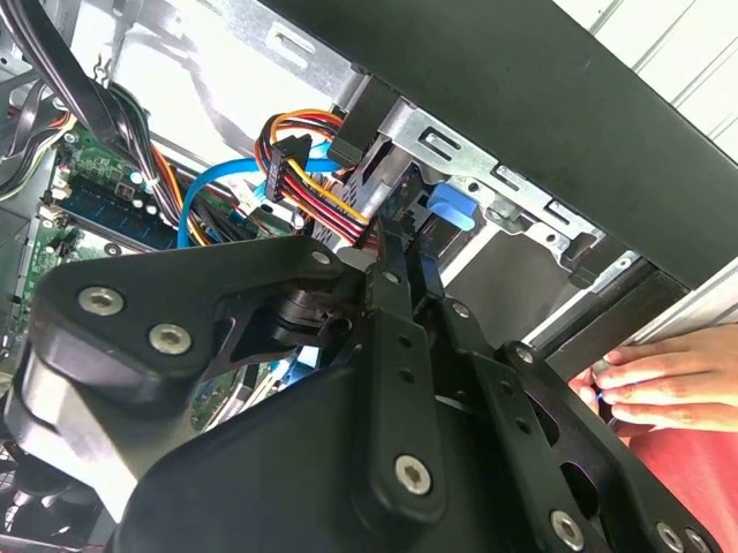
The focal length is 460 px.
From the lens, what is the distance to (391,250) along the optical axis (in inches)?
5.27

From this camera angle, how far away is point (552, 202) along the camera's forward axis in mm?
140

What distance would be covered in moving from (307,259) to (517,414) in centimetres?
5.8

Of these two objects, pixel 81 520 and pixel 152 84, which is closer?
pixel 152 84

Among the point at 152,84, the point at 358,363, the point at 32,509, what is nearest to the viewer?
the point at 358,363

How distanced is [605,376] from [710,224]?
1.018 feet

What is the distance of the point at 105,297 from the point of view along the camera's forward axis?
0.074 metres

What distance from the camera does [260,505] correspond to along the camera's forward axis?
60 millimetres

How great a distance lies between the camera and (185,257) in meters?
0.091

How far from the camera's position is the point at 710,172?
130mm

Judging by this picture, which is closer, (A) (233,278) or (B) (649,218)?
(A) (233,278)

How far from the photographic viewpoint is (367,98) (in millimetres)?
121

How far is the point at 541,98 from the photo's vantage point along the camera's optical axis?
4.60 inches

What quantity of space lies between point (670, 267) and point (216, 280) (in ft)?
0.469

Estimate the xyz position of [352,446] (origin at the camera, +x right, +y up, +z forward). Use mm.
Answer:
(-2, -28, 73)

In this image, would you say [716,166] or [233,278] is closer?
[233,278]

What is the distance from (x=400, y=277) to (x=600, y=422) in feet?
0.195

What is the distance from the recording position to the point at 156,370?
68 mm

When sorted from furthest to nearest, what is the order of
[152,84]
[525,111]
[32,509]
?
[32,509], [152,84], [525,111]

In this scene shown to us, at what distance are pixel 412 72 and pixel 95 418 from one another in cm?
10.0

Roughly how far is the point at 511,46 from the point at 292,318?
0.085 metres

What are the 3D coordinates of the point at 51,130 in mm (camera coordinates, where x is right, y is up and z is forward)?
(-188, 85, 268)

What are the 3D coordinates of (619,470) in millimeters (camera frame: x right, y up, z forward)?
(51, -40, 92)
